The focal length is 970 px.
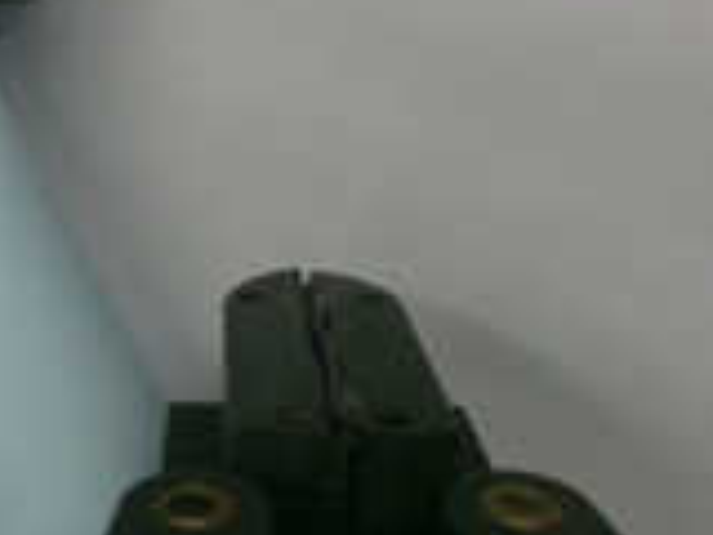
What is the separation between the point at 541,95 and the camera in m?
0.137

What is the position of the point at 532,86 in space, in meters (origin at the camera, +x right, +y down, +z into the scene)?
(0.023, -0.025, 0.138)

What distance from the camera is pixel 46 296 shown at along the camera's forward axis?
0.106 meters

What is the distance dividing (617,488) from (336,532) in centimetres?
5.6

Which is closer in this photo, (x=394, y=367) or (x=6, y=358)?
(x=394, y=367)

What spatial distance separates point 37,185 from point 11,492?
0.133ft

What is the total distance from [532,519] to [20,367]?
0.195 feet

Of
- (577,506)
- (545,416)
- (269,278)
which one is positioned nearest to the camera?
(577,506)

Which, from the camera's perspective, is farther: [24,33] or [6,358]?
[24,33]

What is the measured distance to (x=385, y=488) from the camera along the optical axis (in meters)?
0.074

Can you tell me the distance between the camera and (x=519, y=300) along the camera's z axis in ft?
0.421

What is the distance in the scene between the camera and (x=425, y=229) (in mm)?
131

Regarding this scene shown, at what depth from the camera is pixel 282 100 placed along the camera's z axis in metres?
0.137

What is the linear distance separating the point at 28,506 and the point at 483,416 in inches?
2.34

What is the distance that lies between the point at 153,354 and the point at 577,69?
70 millimetres

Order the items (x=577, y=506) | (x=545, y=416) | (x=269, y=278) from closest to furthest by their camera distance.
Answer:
(x=577, y=506) < (x=269, y=278) < (x=545, y=416)

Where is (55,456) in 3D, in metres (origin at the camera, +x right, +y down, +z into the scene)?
(-0.029, 0.018, 0.090)

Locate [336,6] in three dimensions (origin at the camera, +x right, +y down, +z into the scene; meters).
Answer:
(-0.003, -0.037, 0.142)

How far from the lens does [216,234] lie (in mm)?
131

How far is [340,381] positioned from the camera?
8.2 centimetres

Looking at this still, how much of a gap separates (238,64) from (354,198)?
26mm

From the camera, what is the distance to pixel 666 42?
140 mm
